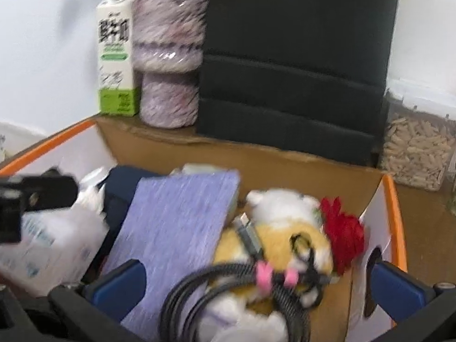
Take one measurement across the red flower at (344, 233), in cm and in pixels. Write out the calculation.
Physical size ≈ 5.6 cm
Opposite edges: (335, 197), (352, 261)
Apparent size = √((352 - 335)² + (261 - 197)²) = 66 px
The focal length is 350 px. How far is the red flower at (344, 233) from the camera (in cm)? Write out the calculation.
Distance from the camera = focal length · physical size / apparent size = 350 · 5.6 / 66 = 29.7 cm
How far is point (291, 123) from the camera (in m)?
0.458
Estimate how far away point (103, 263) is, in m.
0.247
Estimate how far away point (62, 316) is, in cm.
7.2
